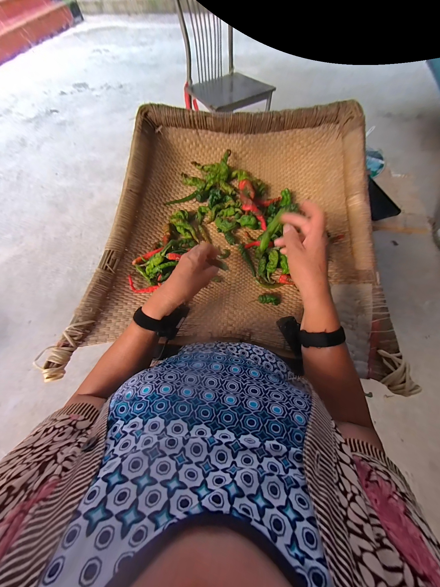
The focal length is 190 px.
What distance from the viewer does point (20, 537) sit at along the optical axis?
0.12m

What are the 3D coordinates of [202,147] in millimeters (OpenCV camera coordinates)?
(-52, -433, 564)

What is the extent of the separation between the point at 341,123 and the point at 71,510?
0.79 meters

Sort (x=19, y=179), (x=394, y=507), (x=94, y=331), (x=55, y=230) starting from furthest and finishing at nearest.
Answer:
1. (x=19, y=179)
2. (x=55, y=230)
3. (x=94, y=331)
4. (x=394, y=507)

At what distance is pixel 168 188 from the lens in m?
0.56

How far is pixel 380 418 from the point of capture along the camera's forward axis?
71.0cm

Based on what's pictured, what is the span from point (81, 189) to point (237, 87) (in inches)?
47.81

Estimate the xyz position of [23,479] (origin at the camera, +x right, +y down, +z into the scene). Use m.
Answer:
(-0.162, 0.153, 0.157)

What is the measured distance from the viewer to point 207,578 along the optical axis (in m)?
0.11

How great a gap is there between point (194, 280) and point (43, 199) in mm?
1655

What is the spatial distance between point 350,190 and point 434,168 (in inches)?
61.08

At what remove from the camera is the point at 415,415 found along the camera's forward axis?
72.6 centimetres

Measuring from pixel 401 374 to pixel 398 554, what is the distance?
0.30m

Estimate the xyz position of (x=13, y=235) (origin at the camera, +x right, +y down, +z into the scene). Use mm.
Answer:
(-1249, -354, 1152)

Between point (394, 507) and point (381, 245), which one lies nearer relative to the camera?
point (394, 507)

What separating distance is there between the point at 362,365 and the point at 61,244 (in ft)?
4.90

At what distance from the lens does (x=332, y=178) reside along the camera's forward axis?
0.49 meters

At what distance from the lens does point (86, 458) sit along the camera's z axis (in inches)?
6.68

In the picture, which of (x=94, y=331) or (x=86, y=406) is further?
(x=94, y=331)

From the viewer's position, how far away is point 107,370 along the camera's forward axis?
0.29 m

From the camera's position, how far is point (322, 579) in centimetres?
11.7

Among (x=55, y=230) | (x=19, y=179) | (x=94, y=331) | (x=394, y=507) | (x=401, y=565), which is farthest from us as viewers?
(x=19, y=179)

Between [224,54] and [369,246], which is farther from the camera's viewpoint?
[224,54]
